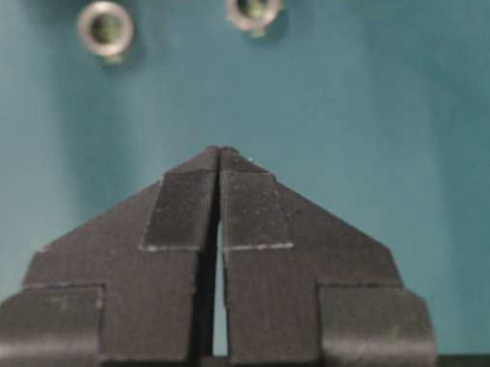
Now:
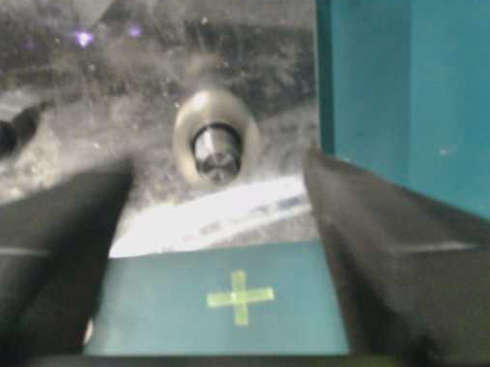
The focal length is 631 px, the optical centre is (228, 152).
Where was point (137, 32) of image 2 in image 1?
out of view
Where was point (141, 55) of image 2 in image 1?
out of view
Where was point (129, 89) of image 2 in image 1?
out of view
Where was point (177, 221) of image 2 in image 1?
out of view
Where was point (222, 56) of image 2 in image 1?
out of view
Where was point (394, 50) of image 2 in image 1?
out of view
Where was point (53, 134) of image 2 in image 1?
out of view
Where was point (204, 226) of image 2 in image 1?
out of view
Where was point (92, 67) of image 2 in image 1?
out of view
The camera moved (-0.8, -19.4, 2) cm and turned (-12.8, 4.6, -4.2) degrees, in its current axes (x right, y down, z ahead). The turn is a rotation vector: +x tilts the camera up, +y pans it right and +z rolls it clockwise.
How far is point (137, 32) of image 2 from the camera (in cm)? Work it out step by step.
Match in image 1: out of view, so can't triangulate
Depth ≈ 19.7 cm
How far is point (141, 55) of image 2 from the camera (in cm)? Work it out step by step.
Match in image 1: out of view, so can't triangulate
Depth ≈ 19.9 cm
